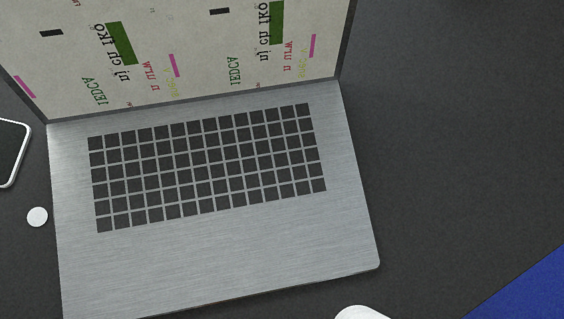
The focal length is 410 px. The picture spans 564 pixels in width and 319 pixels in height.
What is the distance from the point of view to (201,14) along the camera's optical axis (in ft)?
1.265

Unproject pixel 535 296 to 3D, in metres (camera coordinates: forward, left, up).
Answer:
(1.422, -0.870, -0.472)

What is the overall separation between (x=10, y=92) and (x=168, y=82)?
203 millimetres

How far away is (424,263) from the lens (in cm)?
49.4

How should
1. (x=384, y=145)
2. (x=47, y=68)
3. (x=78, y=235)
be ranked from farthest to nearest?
(x=384, y=145) > (x=78, y=235) > (x=47, y=68)

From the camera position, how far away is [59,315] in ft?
1.480

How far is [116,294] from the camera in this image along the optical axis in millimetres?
449

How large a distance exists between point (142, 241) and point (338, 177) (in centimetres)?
23.7

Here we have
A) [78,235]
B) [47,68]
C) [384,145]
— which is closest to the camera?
[47,68]

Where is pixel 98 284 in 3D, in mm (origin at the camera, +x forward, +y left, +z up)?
(450, 200, -135)

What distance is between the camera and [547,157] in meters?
0.535

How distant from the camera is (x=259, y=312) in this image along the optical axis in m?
0.468

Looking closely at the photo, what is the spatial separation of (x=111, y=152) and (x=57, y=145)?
0.062m

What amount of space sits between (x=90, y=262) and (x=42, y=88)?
191 millimetres

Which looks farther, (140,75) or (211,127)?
(211,127)

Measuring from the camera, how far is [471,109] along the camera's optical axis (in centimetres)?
54.0

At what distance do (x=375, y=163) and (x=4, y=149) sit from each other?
1.432ft

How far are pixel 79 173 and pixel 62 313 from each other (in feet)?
0.496

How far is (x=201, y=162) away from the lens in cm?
48.4

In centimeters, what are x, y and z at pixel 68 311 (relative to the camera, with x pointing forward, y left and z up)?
(44.2, 22.8, -16.2)

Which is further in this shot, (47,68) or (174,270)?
(174,270)

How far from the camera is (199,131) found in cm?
49.2
